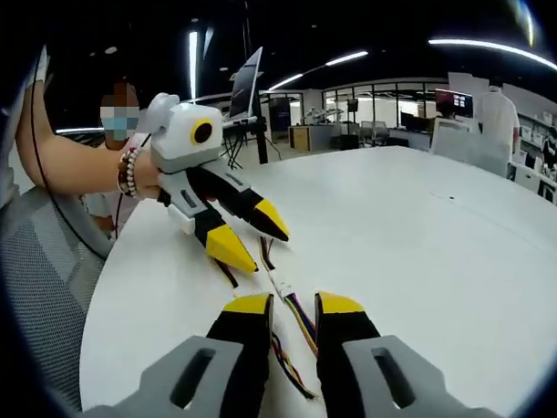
Operator: Distance of the spot at pixel column 182, row 318 relative to the spot at pixel column 357, row 132, in cm? Round it.
Robot: 559 cm
Operator: Distance of the spot at pixel column 369, row 242 relative to the spot at pixel column 188, row 86, in cm? Round it.
Robot: 611 cm
Operator: Distance of the spot at pixel column 223, row 102 relative to the spot at pixel column 184, row 303, in cm? Round it.
Robot: 658 cm
Operator: Tell me the distance from the viewpoint to the spot at pixel column 369, row 242. Measure in cm. Round it.
Robot: 20 cm
Operator: Which object, the spot at pixel column 418, row 193 or the spot at pixel column 357, row 132, has more distance to the camera?
Robot: the spot at pixel column 357, row 132
Operator: the spot at pixel column 184, row 303 or the spot at pixel column 223, row 102 nearer to camera
Robot: the spot at pixel column 184, row 303
Operator: Distance of the spot at pixel column 182, row 318 from the lens, in cm? Round it.
Robot: 13 cm
Operator: How far does the camera sit from the spot at pixel column 188, row 86, in cm? Round it.
Robot: 431 cm
